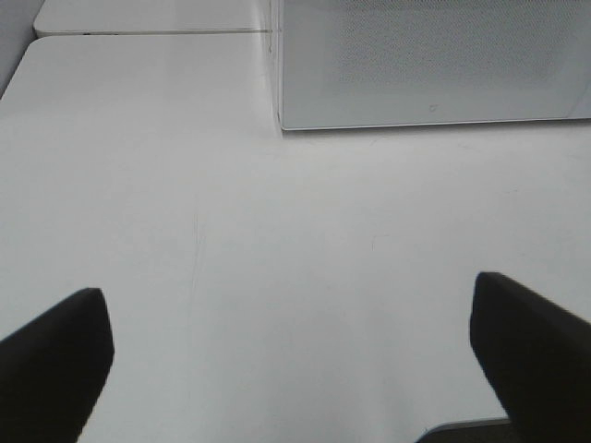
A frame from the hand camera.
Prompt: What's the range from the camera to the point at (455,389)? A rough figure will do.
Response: 0.35m

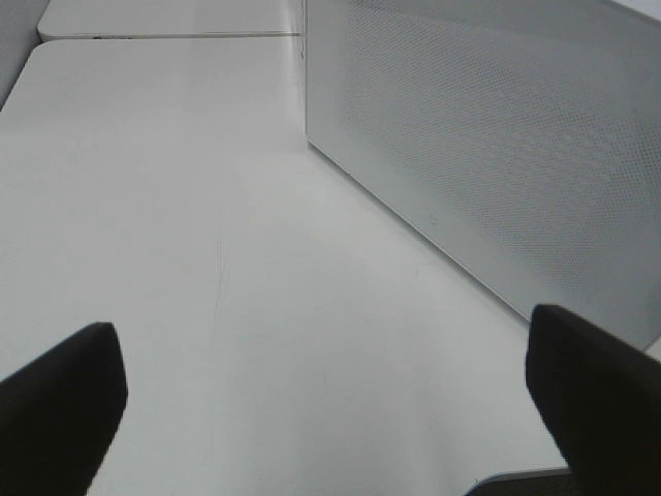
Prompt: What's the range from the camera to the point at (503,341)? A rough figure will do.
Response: 0.40m

